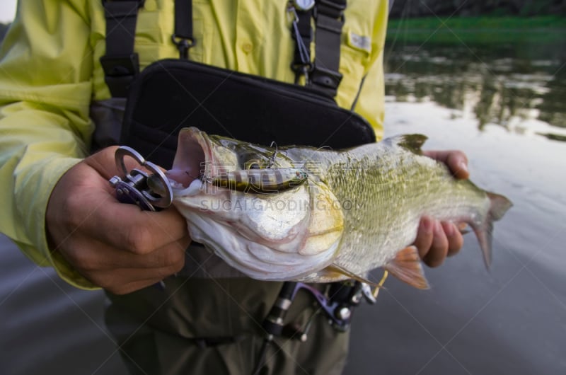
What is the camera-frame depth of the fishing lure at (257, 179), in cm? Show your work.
Opposite edges: (206, 180), (307, 178)
Real size across the view ≈ 8.0 cm
Size in the image = sqrt((307 - 206)^2 + (180 - 178)^2) = 101 px
Focal length ≈ 480 px
Depth = focal length * real size / size in the image = 480 * 8.0 / 101 = 38.0 cm
